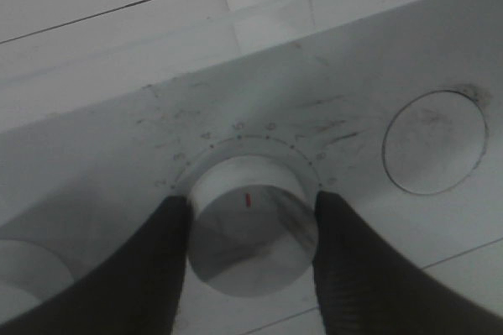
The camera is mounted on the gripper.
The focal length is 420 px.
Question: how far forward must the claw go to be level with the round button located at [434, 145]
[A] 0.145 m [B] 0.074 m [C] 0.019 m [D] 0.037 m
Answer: C

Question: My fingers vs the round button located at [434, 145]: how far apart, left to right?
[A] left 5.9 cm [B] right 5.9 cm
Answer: B

